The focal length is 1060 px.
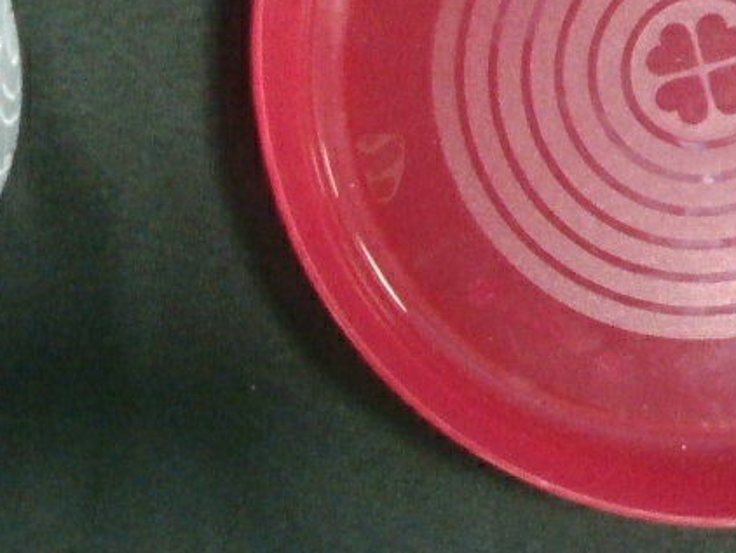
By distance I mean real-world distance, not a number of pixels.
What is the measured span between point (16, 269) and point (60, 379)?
0.025 meters

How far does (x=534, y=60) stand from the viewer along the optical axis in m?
0.226

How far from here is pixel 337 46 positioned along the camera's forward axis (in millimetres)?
224

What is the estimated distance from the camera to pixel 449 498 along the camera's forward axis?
0.746 ft

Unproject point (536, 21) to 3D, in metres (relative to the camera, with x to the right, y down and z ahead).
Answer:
(0.036, -0.054, 0.226)

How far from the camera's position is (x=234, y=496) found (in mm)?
228

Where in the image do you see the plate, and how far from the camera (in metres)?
[520, 334], 0.225 metres

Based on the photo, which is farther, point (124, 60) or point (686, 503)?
point (124, 60)

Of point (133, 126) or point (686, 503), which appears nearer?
point (686, 503)

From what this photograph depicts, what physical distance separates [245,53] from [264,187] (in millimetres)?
29

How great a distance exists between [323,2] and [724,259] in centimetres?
10.0

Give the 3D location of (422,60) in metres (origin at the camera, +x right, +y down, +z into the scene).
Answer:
(0.012, -0.046, 0.226)

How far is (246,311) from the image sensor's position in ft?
0.751

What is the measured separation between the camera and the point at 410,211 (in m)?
0.225

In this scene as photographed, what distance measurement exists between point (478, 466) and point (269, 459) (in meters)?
0.045

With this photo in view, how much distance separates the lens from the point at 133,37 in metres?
0.231

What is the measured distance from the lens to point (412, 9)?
226mm
